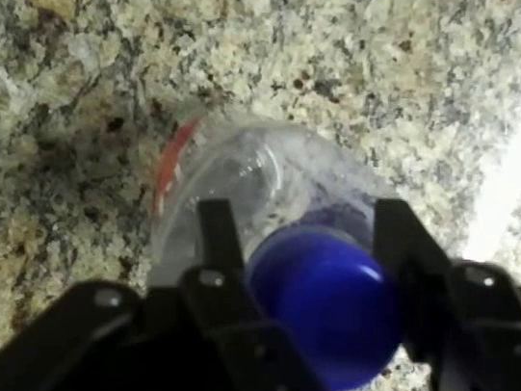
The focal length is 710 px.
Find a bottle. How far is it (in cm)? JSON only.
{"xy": [299, 189], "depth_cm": 18.2}
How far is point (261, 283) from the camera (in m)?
0.142
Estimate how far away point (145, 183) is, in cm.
31.5
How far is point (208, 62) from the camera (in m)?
0.308
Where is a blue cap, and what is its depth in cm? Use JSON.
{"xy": [320, 285], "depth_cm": 13.9}
